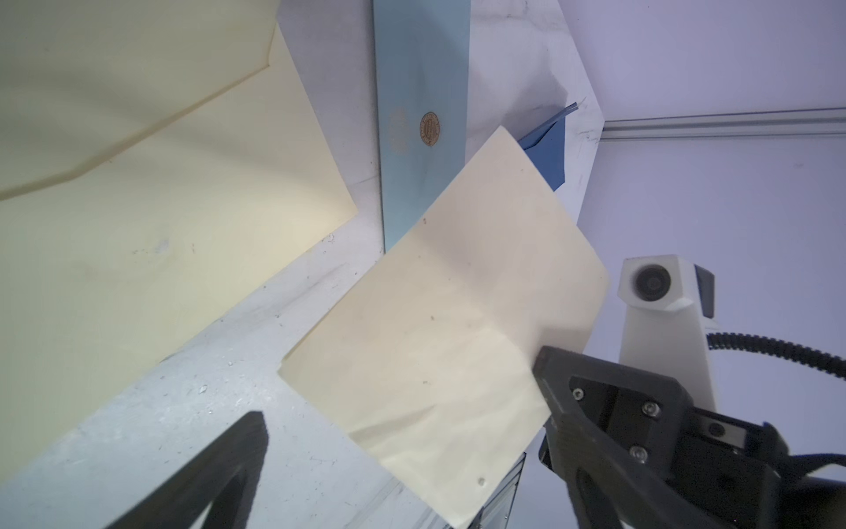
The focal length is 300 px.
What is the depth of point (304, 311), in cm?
20.8
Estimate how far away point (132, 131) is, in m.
0.127
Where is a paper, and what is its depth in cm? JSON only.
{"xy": [412, 364], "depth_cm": 11.5}
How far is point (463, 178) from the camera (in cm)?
12.8
